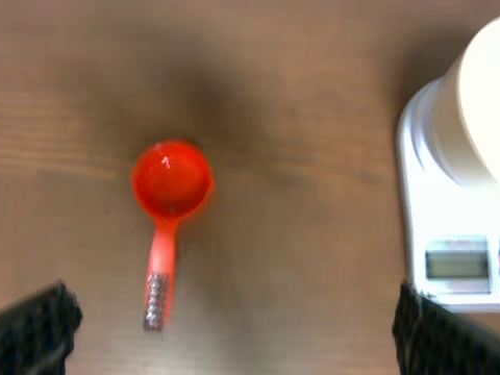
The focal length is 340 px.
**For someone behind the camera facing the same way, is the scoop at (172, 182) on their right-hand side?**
No

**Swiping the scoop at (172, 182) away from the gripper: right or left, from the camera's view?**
Left

